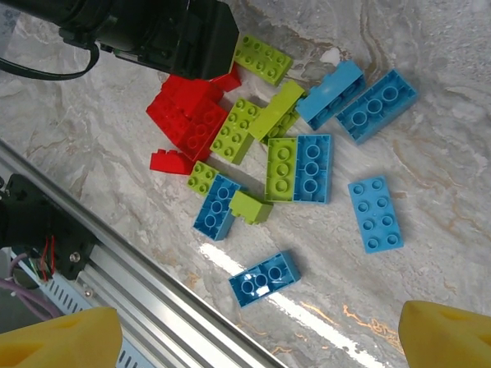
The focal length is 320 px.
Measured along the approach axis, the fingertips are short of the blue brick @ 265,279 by 18.3 cm.
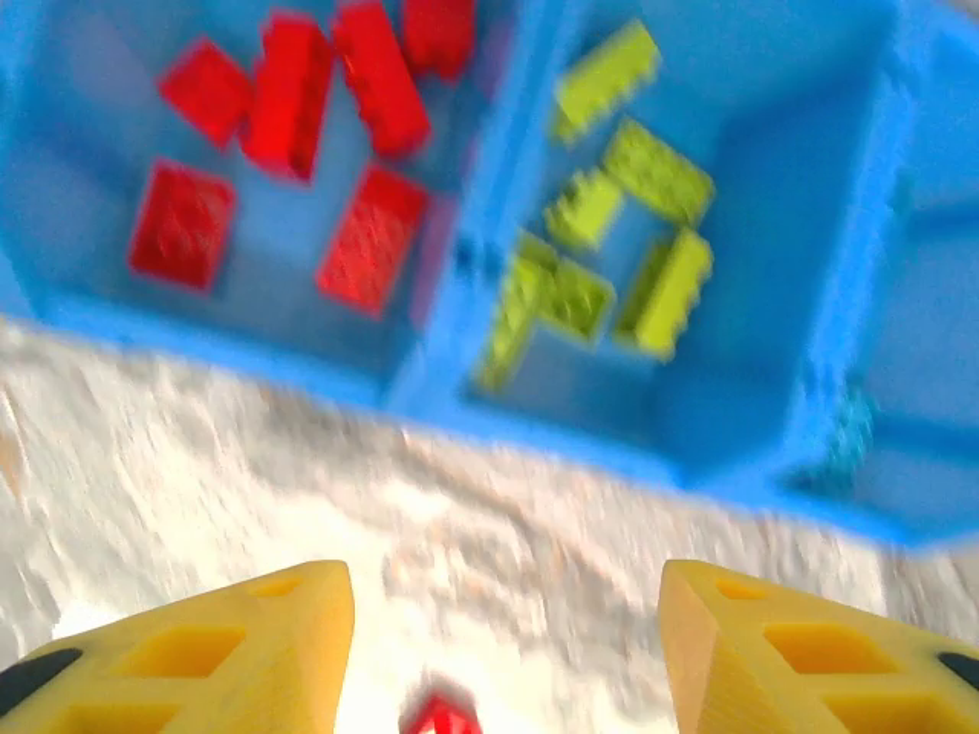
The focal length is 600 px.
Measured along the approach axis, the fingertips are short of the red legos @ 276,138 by 20.7 cm.
